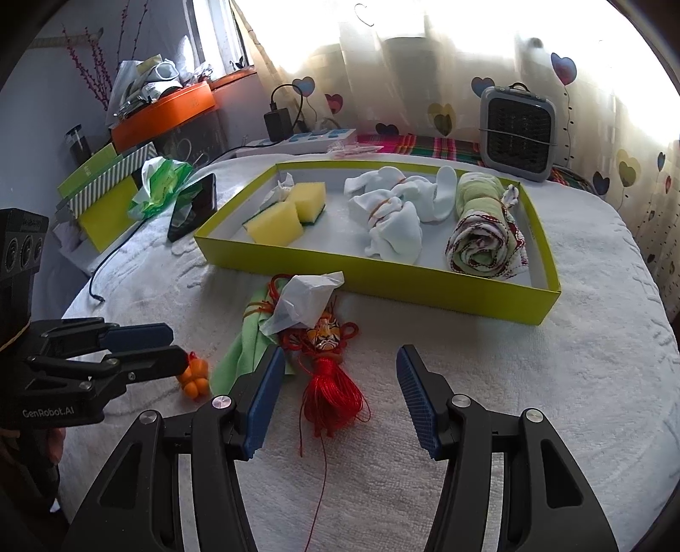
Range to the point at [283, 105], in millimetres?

About 445 mm.

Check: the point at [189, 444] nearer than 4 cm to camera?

No

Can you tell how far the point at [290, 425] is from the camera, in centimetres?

About 12.4 cm from the camera.

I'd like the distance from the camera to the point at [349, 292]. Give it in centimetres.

18.0 cm.

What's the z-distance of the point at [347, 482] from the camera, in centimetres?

Looks like 9.9 cm.

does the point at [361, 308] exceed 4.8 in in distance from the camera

Yes

